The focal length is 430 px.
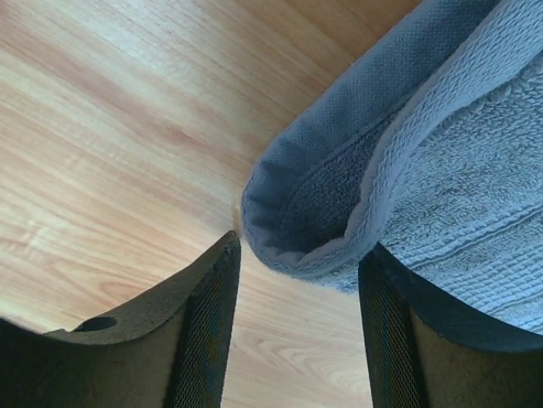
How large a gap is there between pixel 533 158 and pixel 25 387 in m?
0.12

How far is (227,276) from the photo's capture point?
123mm

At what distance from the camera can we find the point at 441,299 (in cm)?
8.8

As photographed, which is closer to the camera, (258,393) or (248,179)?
(248,179)

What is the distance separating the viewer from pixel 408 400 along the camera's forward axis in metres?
0.08

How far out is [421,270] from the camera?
0.494 feet

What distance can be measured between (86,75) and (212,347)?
7.8cm

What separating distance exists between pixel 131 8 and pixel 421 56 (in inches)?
2.76

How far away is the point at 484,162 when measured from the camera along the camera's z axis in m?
0.12

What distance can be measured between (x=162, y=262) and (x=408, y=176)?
0.10 m

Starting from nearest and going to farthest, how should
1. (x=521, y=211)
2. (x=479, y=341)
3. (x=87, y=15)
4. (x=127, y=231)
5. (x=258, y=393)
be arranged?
1. (x=479, y=341)
2. (x=87, y=15)
3. (x=521, y=211)
4. (x=127, y=231)
5. (x=258, y=393)

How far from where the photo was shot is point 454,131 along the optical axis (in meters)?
0.11

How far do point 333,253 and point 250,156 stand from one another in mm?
39

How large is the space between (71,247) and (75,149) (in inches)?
1.87

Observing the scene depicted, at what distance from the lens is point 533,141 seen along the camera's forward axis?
0.11 metres

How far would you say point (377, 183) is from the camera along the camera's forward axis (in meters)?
0.11

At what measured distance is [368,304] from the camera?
12.1cm

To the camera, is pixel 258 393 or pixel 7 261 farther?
pixel 258 393

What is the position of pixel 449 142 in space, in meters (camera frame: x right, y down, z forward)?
(0.048, -0.016, 0.112)

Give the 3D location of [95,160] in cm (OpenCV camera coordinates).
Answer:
(-5.4, -1.4, 13.6)

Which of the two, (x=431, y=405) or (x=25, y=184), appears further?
(x=25, y=184)

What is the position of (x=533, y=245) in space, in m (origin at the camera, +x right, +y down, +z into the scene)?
(0.086, 0.014, 0.136)

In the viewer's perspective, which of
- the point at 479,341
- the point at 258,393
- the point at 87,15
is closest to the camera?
the point at 479,341
